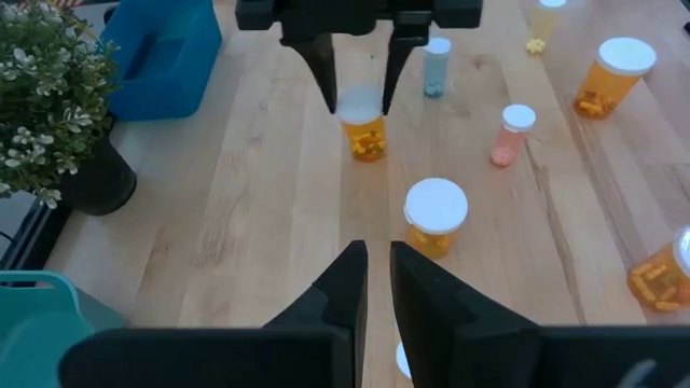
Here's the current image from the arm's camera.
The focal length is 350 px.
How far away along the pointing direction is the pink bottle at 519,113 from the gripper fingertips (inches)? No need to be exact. 8 inches
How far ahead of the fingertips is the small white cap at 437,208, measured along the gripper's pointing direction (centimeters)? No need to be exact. 14 centimeters
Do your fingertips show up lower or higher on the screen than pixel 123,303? higher
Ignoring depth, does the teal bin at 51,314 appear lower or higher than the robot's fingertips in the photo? lower
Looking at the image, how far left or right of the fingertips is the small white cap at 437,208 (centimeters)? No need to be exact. 5 centimeters right
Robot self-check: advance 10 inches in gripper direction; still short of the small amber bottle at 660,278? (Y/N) N
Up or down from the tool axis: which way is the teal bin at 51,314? down
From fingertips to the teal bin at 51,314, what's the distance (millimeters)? 354 millimeters
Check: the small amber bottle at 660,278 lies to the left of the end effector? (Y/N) N
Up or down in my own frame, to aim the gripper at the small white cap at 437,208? down
